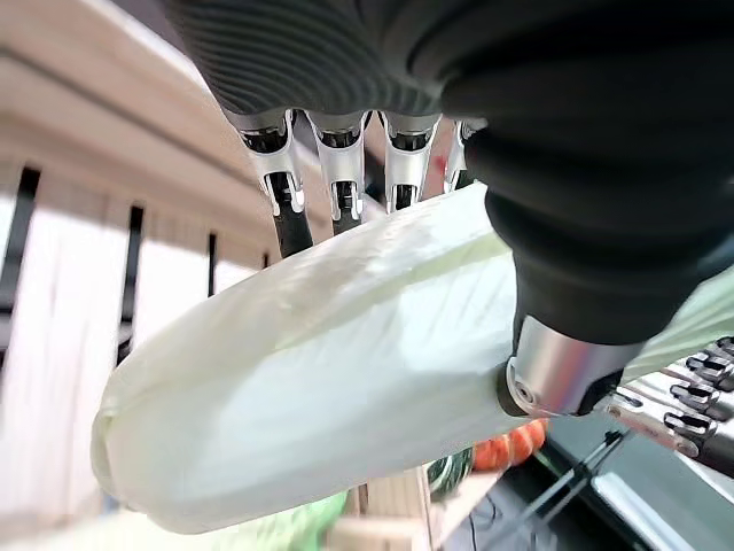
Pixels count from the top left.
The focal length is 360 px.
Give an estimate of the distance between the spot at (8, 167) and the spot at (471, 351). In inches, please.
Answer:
15.7 in.
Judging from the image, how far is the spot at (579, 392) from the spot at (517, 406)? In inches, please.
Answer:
0.9 in.
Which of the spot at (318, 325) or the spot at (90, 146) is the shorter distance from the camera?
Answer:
The spot at (318, 325).
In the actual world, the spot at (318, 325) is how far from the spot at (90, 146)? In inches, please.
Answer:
14.4 in.
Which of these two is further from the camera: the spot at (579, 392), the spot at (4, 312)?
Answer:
The spot at (4, 312).
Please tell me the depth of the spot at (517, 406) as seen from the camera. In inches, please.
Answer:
4.2 in.
